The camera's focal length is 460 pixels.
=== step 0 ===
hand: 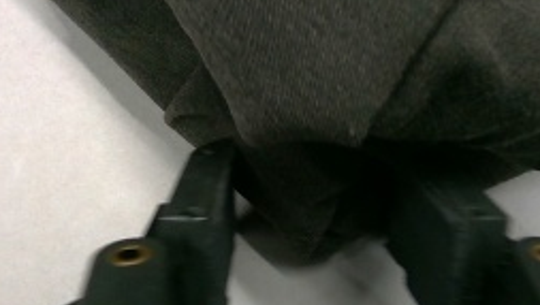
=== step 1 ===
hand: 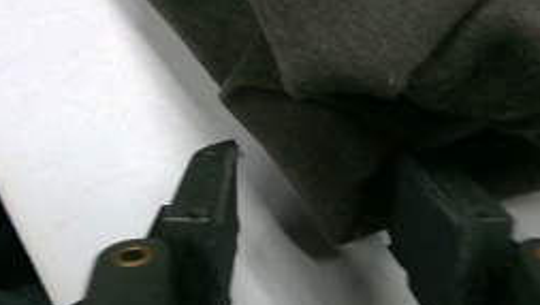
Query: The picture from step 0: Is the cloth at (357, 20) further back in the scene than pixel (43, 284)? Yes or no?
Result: no
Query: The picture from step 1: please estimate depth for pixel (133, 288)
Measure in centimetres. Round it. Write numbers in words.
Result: six centimetres
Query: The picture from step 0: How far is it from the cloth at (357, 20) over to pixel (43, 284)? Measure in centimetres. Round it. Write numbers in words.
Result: nine centimetres
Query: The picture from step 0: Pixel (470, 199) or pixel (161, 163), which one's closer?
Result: pixel (470, 199)
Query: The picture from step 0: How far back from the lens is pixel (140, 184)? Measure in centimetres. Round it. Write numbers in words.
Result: eleven centimetres
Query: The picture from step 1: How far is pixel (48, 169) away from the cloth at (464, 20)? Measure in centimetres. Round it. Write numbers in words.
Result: eleven centimetres
